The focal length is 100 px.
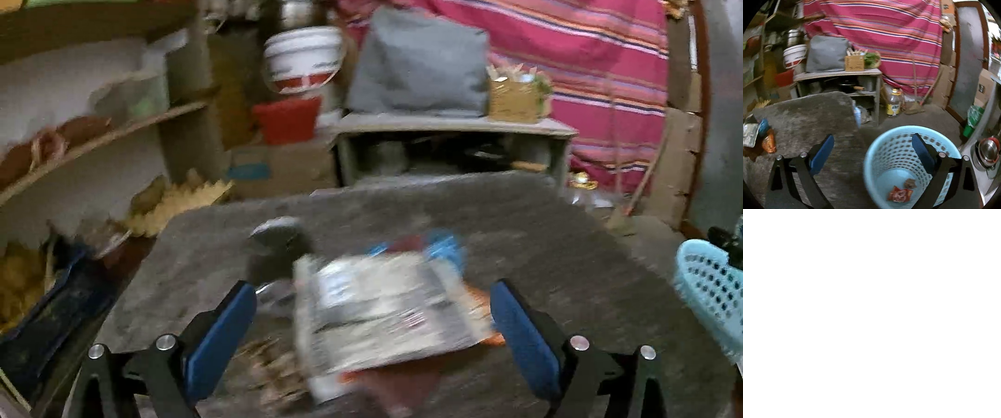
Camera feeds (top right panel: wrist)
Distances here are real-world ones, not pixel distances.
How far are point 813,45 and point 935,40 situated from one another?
150.0 cm

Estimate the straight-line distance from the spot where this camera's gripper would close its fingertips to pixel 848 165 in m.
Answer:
0.104

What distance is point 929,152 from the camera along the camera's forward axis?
69mm

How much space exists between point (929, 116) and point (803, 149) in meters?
1.351

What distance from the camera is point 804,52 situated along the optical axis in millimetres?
779

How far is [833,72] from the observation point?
750mm

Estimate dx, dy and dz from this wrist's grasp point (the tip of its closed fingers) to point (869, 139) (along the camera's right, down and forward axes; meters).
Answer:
(-0.025, 0.272, 0.747)

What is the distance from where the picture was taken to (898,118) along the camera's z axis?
1.129m

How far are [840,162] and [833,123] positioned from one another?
138 mm

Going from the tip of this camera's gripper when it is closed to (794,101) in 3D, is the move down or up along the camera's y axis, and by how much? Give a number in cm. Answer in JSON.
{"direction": "up", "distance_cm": 6.2}

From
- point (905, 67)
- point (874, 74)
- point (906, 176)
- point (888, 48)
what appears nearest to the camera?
point (906, 176)

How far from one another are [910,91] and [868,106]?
63.7 centimetres

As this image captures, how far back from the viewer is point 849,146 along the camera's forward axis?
21.3 centimetres

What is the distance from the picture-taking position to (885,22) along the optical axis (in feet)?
2.711

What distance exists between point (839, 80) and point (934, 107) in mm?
1424

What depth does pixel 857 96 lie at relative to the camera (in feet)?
3.469

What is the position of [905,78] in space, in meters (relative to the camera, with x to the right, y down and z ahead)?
(0.428, -0.351, 1.213)

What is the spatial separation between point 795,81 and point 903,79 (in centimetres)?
123.2

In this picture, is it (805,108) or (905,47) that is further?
(905,47)

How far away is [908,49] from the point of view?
1.051 metres

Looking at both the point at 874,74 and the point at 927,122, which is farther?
the point at 927,122

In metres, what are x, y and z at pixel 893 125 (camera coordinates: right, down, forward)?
(0.231, 0.207, 1.034)

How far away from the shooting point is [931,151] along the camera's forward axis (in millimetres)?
70

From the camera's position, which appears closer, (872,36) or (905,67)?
(872,36)

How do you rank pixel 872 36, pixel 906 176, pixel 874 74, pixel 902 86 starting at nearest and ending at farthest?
pixel 906 176 → pixel 874 74 → pixel 872 36 → pixel 902 86

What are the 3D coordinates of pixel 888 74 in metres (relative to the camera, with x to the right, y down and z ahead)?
(0.195, -0.386, 1.175)

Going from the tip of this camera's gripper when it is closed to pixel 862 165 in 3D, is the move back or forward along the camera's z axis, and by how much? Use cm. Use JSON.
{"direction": "forward", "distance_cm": 4.8}
